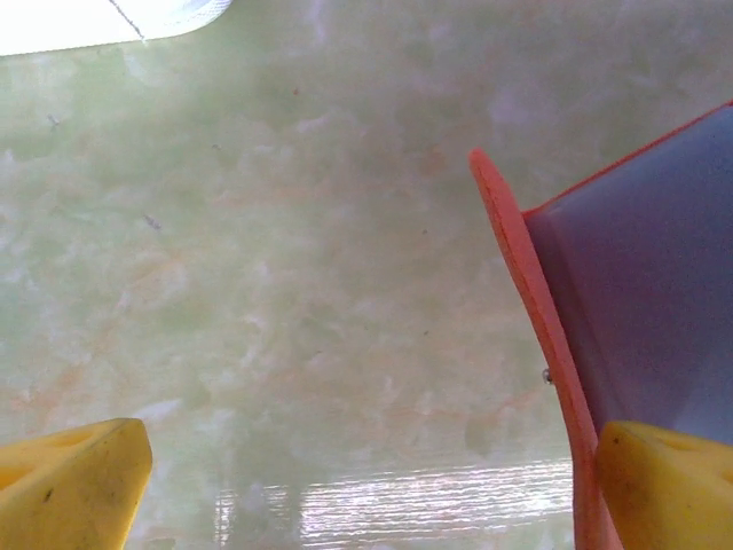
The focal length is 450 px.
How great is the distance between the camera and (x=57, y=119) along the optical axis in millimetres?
201

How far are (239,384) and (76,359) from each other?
0.076 metres

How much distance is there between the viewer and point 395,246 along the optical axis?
211 mm

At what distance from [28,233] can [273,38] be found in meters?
0.143

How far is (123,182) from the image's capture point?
8.03 inches

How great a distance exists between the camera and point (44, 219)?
0.203m

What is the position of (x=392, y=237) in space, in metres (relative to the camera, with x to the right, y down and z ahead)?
(0.012, -0.017, 0.211)

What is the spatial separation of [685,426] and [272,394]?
6.31 inches

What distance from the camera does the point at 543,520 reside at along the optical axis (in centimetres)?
21.9

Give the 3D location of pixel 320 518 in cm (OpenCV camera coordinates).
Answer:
(-2.2, 11.7, 21.4)

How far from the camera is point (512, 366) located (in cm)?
21.6

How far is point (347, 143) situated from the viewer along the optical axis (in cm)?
20.8

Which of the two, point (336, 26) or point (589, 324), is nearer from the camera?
point (589, 324)

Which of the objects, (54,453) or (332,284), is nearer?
(54,453)

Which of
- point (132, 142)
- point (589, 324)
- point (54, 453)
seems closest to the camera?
point (54, 453)

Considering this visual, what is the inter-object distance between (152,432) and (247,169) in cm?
13.0

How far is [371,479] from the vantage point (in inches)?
8.44

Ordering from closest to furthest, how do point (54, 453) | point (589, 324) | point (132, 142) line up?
point (54, 453) < point (589, 324) < point (132, 142)

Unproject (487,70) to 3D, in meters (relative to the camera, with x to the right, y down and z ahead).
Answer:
(0.057, -0.096, 0.210)

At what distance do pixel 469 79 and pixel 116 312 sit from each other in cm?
19.6

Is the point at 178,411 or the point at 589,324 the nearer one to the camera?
the point at 589,324

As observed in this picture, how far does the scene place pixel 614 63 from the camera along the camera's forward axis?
21.3 centimetres

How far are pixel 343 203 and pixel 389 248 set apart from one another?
30 mm
